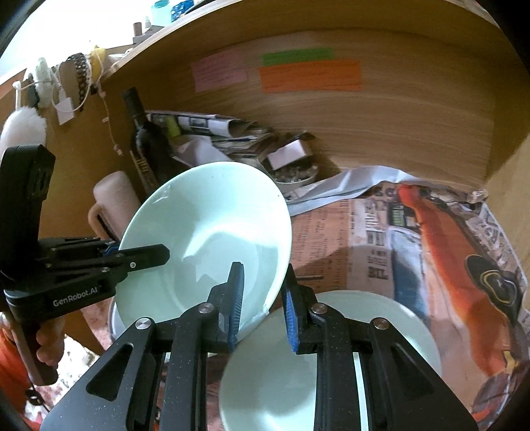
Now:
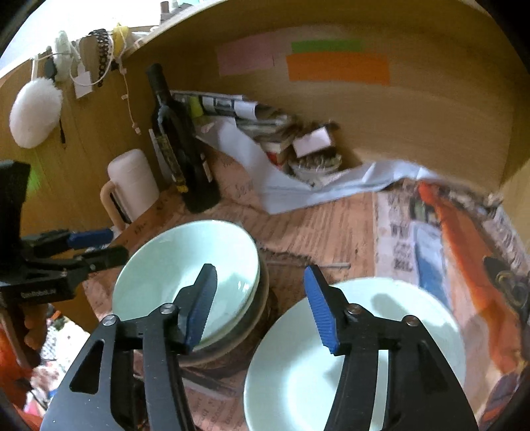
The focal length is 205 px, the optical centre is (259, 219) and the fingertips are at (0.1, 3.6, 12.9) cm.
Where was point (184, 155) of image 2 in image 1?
[164, 175]
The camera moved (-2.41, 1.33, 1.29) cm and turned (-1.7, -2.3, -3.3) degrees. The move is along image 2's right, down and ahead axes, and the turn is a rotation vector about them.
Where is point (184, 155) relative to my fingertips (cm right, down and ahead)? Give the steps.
Same point in image 1: (164, 175)
Lens distortion: small
Without the rotation = (164, 175) rotated by (1.7, 2.3, 3.3) degrees = (176, 164)
Disparity in y = 164 − 155 = 9 px, too small to triangulate
Depth by eye ≈ 31.1 cm
Right of the camera ≈ -12.3 cm
Down from the camera ≈ -10.5 cm
From the fingertips = (right, down, depth) − fingertips = (-12.3, -10.5, 31.1) − (0.1, 3.6, 12.9) = (-12.4, -14.1, 18.2) cm
Between the fingers? no
